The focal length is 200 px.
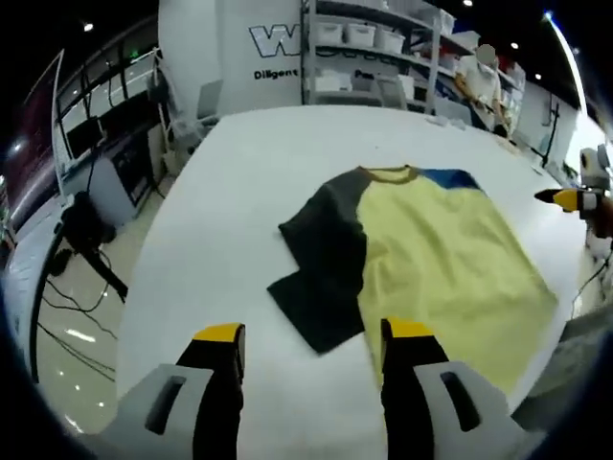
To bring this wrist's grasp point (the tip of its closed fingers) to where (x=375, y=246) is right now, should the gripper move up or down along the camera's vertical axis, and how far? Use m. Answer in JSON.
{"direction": "up", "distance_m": 0.030}

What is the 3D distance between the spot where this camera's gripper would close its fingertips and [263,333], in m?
0.08

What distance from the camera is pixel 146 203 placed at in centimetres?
161.9

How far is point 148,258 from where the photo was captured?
0.741 feet

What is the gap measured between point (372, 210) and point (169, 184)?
234.4 cm

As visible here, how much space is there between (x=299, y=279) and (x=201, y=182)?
0.30 m

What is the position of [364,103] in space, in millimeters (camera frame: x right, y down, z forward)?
(670, -1582, 2135)

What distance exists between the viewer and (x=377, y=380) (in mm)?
133

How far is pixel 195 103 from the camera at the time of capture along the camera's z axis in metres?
1.63

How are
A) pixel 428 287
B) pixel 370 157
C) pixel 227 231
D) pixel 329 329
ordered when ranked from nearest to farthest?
1. pixel 329 329
2. pixel 428 287
3. pixel 227 231
4. pixel 370 157

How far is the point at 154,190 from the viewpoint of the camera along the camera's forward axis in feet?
5.84

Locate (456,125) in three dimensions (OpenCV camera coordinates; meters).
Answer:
(0.876, -0.628, 0.872)

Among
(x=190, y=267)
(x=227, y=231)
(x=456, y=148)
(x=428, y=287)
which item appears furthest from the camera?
(x=456, y=148)

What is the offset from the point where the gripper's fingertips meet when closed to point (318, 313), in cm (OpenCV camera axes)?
(1.0, 2.9, 5.7)

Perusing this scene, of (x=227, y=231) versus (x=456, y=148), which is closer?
(x=227, y=231)

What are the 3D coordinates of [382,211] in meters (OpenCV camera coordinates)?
(0.105, -0.027, 0.285)

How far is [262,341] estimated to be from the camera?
0.534ft

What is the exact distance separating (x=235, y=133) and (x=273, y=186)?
15.19 inches

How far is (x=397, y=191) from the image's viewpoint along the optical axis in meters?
0.32

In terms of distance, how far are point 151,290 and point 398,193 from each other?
39.9 cm

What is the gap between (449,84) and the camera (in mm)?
2109

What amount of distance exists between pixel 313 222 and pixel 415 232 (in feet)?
0.46

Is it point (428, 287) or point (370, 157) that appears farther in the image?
point (370, 157)

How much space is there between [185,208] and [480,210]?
20.47 inches

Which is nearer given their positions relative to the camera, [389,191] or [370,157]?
[389,191]

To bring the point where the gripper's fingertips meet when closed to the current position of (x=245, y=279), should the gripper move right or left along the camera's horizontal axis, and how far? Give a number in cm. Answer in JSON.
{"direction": "left", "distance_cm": 6.9}

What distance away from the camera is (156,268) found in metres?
0.21
